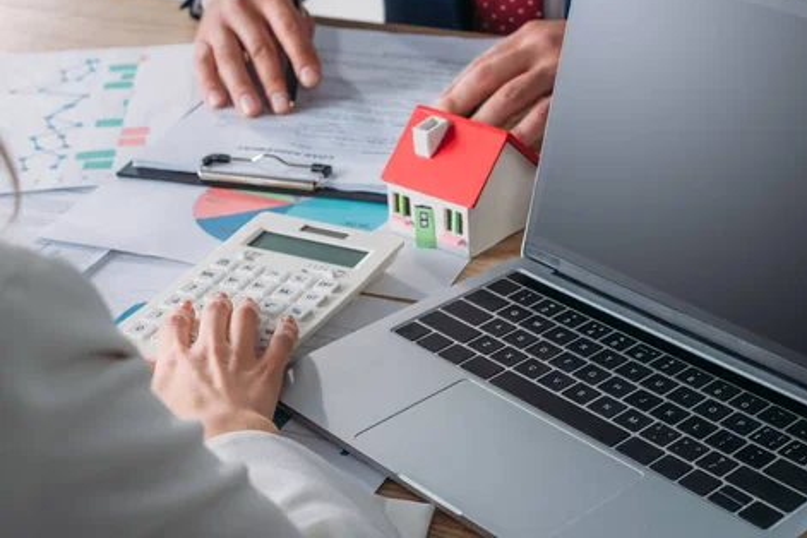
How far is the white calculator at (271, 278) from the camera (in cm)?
90.6
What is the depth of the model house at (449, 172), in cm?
98.6
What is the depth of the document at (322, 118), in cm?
120.3
